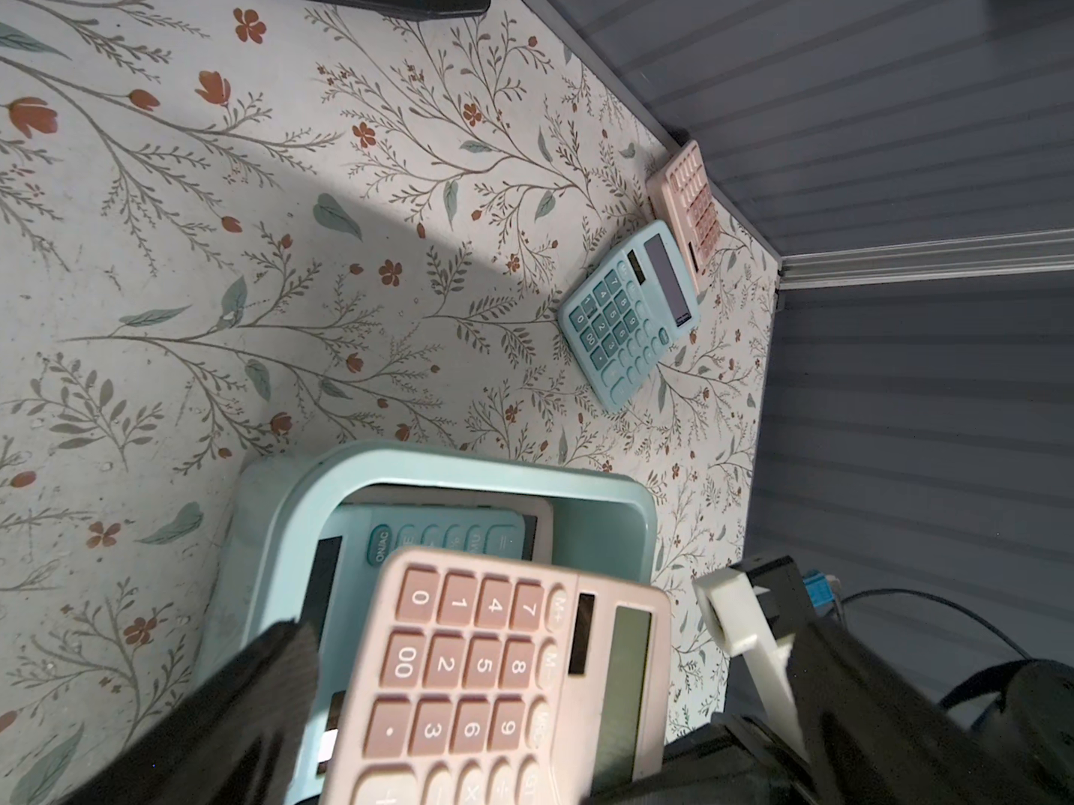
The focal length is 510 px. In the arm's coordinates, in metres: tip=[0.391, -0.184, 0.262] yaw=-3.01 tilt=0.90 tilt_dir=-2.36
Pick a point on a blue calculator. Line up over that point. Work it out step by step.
Blue calculator: pixel (629, 311)
Going straight down, the gripper lands at: (328, 528)
Error right in the picture ≈ 0.327 m
Error up in the picture ≈ 0.100 m
Picture right, in the arm's axes = (cos(yaw), sin(yaw)) = (cos(-3.01), sin(-3.01)) = (-0.991, -0.131)
Picture up, in the arm's axes = (-sin(yaw), cos(yaw)) = (0.131, -0.991)
Move = error right · picture right + error up · picture up = 0.327 · (-0.991, -0.131) + 0.100 · (0.131, -0.991) = (-0.311, -0.142) m
Target = tip + move = (0.391, -0.184) + (-0.311, -0.142) = (0.080, -0.326) m
Length of the move = √((-0.311)² + (-0.142)²) = 0.342 m
Lined up before the move (within 0.02 m)? 0.342 ≥ 0.02, so no
